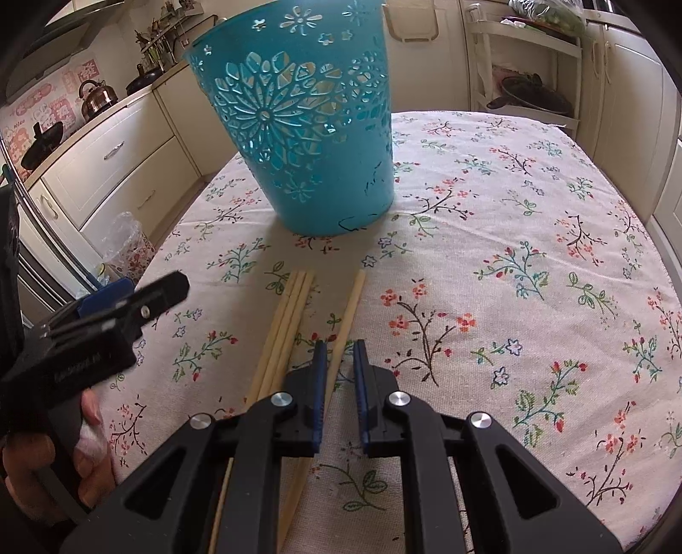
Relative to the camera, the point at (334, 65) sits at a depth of 94 mm.
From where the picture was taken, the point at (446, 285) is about 143 mm away.
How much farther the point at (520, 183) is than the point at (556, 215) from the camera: 32 mm.
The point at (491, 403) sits 97 mm from the camera.
